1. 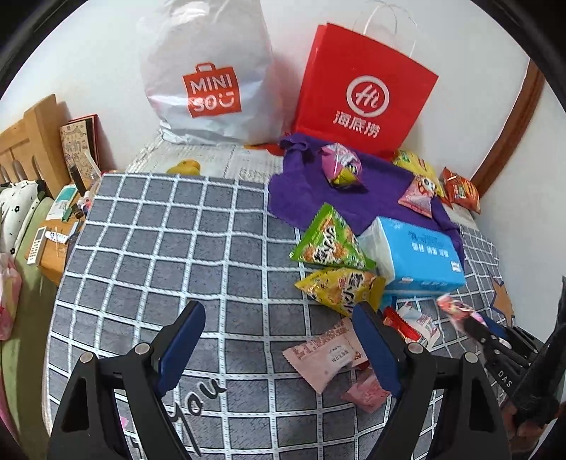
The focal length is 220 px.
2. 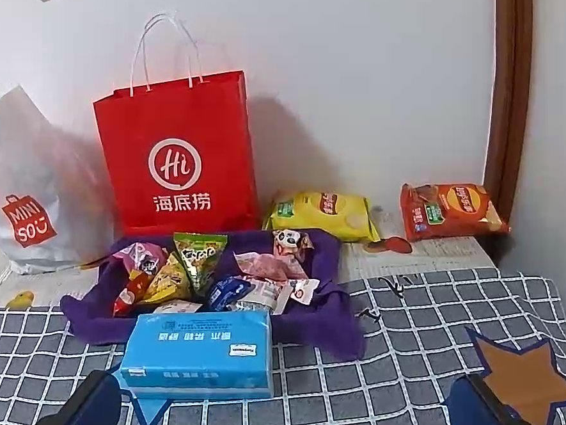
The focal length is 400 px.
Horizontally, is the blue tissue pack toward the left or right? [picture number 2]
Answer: left
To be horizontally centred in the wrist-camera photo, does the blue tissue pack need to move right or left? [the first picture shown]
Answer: left
